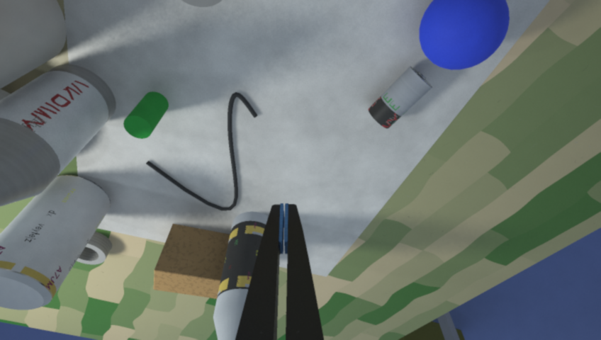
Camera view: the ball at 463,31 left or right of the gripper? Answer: right
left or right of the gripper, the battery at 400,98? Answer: right
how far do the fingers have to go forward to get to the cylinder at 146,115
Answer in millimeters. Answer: roughly 133 mm
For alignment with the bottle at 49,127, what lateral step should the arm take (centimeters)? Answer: left: 16.4 cm
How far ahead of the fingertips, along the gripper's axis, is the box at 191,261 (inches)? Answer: roughly 4.6 in
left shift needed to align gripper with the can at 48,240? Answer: yes
